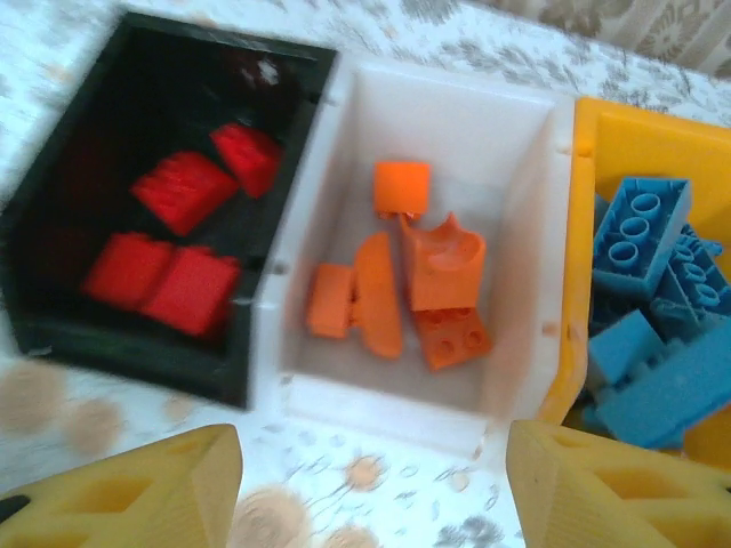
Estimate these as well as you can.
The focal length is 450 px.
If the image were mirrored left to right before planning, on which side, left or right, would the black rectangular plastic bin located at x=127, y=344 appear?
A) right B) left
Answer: A
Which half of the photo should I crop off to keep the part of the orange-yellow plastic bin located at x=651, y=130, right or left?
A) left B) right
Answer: A
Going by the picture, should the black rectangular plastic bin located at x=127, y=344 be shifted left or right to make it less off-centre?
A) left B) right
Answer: B
